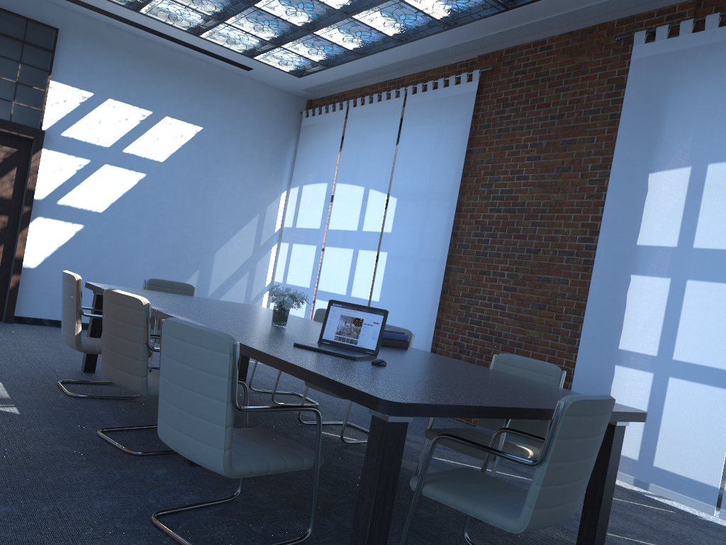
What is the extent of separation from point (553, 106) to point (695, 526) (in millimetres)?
3922

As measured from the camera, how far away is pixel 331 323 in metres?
3.67

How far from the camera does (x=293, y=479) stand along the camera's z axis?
3734mm

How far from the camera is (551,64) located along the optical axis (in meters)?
6.23

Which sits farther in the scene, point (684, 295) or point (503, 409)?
point (684, 295)

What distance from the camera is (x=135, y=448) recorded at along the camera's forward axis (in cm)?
379

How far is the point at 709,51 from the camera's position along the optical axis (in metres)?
4.92

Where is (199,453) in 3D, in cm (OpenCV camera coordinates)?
(-66, 63, 254)

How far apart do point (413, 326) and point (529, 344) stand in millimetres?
1582

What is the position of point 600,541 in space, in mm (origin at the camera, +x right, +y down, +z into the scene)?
(1243, 1271, 3282)

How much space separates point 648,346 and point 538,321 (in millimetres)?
1145

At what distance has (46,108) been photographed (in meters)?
7.86

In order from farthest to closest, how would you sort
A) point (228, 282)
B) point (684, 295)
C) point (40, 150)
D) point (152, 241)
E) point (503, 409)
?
point (228, 282)
point (152, 241)
point (40, 150)
point (684, 295)
point (503, 409)

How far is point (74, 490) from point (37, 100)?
20.9 feet

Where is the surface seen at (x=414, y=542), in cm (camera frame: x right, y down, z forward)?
(25, 120, 309)

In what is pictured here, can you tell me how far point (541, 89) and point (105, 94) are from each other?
555 cm

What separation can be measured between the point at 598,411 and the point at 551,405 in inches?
13.3

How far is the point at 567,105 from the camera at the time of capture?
19.7 ft

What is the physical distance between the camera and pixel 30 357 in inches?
235

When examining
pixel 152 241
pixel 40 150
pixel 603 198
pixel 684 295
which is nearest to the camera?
pixel 684 295

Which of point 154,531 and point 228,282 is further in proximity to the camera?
point 228,282

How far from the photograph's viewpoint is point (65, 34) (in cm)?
789
